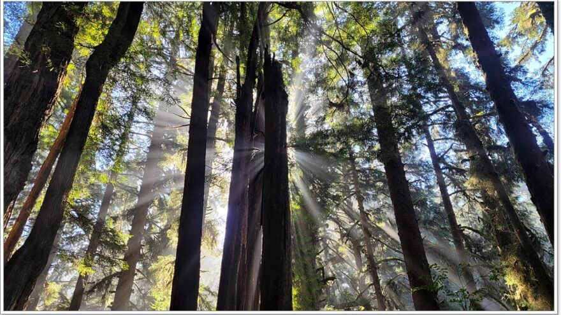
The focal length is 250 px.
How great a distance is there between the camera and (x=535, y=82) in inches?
297

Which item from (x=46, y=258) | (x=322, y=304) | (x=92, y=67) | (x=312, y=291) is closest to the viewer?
(x=46, y=258)

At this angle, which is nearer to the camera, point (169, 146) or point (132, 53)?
point (132, 53)

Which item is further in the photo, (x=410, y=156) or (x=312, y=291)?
(x=410, y=156)

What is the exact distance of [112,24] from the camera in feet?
14.6

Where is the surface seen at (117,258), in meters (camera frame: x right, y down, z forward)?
(-3.98, 2.48, 6.21)

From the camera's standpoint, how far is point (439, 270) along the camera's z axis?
5098 mm

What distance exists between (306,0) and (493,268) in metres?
7.12

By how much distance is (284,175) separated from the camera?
3338 millimetres

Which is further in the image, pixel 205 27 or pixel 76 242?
pixel 76 242

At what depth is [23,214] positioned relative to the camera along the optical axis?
4824mm

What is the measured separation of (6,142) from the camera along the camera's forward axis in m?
3.38

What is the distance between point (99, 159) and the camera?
20.3ft

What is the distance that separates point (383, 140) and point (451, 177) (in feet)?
24.1

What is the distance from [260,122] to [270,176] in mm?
2709

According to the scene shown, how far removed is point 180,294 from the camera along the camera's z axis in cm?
289

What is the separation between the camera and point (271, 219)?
119 inches

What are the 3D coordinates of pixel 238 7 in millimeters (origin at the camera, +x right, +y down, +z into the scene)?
(-996, -3536, 5969)

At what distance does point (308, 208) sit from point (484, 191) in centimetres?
546

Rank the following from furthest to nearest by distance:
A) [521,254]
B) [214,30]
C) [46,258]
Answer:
1. [521,254]
2. [214,30]
3. [46,258]

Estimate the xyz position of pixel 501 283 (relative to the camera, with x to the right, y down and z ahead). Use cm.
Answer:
(929, 531, 1068)

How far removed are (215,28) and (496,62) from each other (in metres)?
5.61

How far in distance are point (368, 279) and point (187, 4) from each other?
2353 centimetres
